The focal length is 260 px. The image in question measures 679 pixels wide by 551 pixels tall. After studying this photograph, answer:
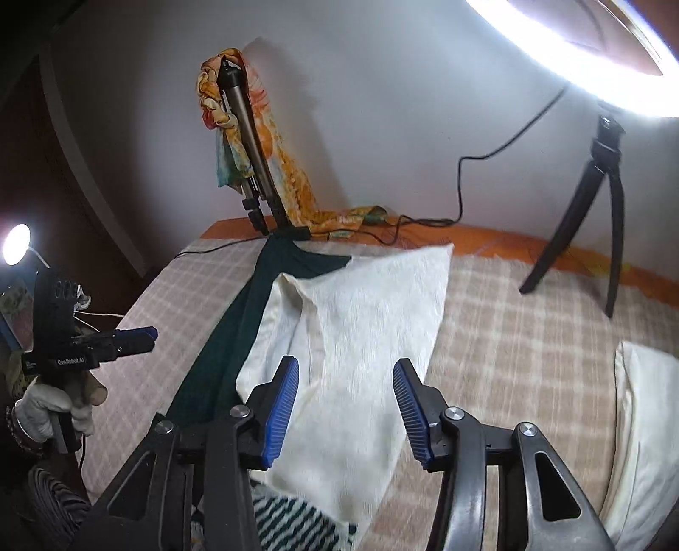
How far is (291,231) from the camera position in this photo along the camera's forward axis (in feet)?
1.28

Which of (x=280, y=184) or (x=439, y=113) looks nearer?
(x=439, y=113)

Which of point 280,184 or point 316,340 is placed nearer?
point 316,340

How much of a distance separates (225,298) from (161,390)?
0.523 feet

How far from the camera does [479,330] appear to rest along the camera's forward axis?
0.702ft

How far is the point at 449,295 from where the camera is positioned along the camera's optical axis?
0.25m

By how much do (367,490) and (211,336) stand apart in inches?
9.55

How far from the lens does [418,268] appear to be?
26.0 cm

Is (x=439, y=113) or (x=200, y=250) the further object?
(x=200, y=250)

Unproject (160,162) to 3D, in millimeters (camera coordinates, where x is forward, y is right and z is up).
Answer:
(528, -510, 367)

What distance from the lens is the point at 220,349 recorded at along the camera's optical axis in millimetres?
264

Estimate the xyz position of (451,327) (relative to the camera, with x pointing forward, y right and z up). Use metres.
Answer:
(0.225, 0.100, -0.032)

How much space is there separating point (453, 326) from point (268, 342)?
0.590ft

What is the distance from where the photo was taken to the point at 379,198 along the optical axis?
37.2 centimetres

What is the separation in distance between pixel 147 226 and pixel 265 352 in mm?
1115

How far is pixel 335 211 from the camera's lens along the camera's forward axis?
0.42 meters

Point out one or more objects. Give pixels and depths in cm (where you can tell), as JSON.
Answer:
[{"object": "checked bed cover", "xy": [530, 339], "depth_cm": 18.9}, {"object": "cream cloth", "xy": [352, 339], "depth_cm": 24.5}, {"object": "long dark green garment", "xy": [237, 335], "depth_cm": 26.8}, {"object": "tripod", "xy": [581, 202]}, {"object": "printed scarf", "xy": [266, 138], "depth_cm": 31.5}]

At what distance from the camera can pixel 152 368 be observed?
0.29m
